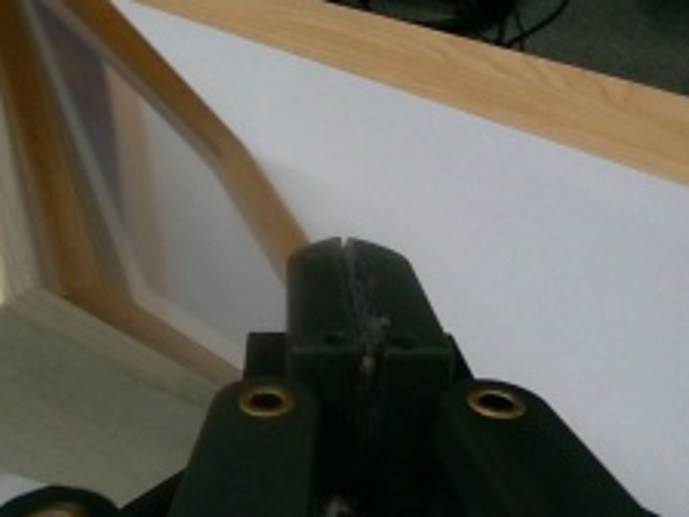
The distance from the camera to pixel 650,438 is 24.5 cm.
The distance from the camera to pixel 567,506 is 5.8 cm.
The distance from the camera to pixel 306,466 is 6.2 cm.
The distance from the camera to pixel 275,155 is 37.3 cm.
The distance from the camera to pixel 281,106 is 40.6 cm.
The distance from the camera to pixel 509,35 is 162.6 cm.
